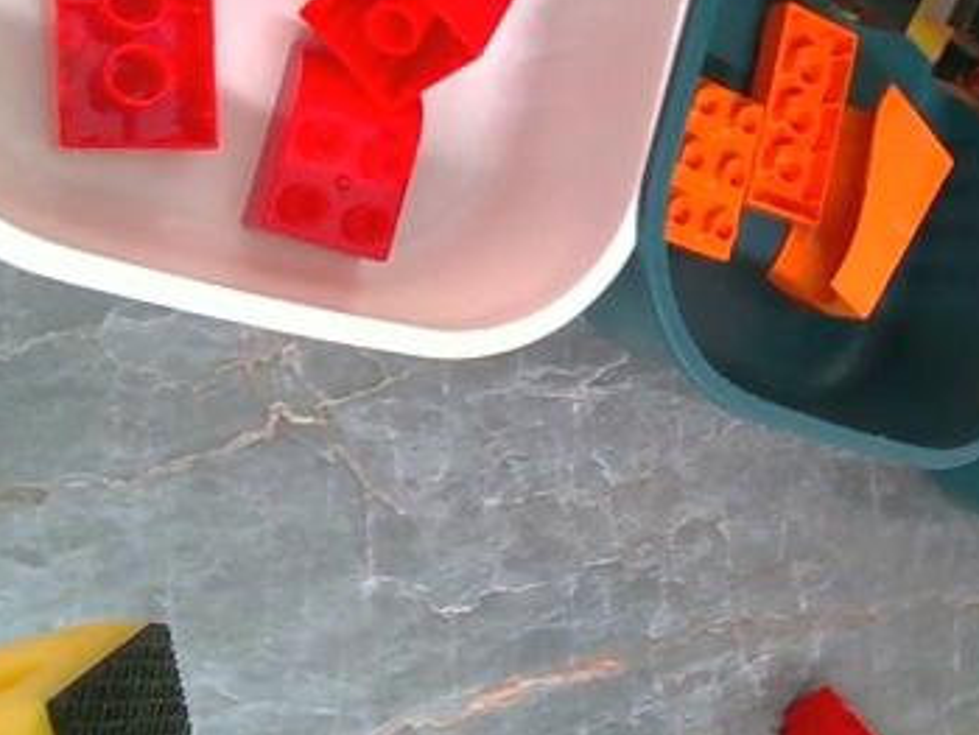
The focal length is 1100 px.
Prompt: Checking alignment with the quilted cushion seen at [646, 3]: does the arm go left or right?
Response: I can't tell, because I don't see any quilted cushion.

